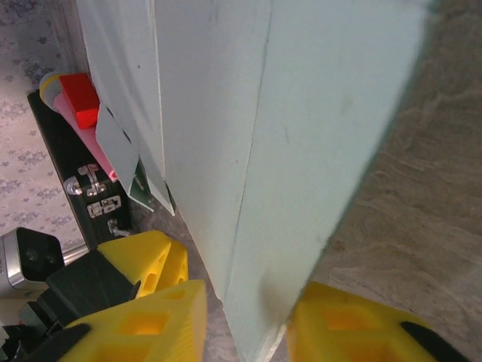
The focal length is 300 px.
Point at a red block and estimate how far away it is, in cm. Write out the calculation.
Location: (79, 90)
Edges: (72, 75), (93, 125)
Apparent span = √((93 - 72)² + (125 - 75)²) = 54 px
Physical span ≈ 6.2 cm
Distance = focal length × physical span / apparent span = 300 × 6.2 / 54 = 34.4 cm
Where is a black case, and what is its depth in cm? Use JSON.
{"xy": [98, 199], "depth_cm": 36.6}
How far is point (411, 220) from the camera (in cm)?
7.6
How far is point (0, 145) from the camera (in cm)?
55.5
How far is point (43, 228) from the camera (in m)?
0.756
